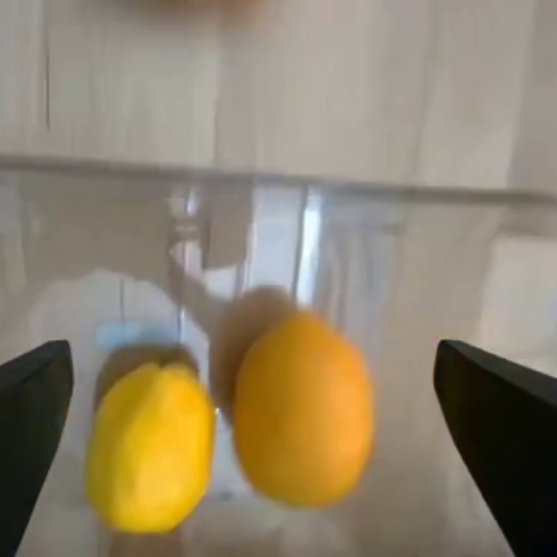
If sunlight bounced off a mirror at the orange at (302, 406) and landed on the lemon, which way in the frame would the reflected light travel, left or right? Answer: Left
After a vertical flip of this frame, where would the lemon appear: right or left? Answer: Left
